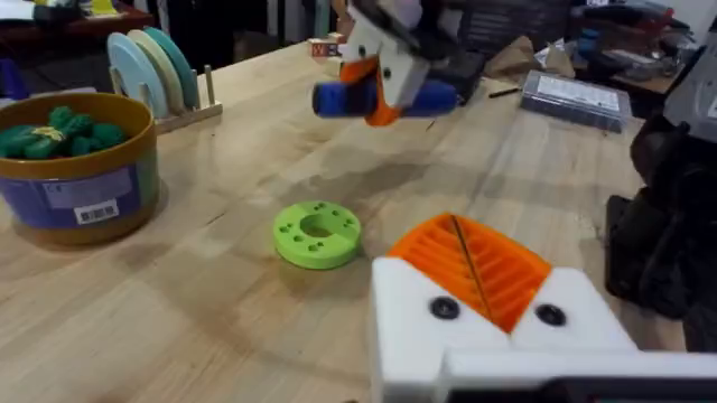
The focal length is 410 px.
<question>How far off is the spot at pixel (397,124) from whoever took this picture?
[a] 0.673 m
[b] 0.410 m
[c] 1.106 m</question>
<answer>a</answer>
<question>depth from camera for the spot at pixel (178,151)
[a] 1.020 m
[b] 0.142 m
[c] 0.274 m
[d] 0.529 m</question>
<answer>d</answer>
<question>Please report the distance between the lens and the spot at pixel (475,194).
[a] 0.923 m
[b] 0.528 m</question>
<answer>b</answer>
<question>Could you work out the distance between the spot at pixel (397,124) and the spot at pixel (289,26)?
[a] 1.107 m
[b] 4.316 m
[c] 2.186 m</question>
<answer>c</answer>
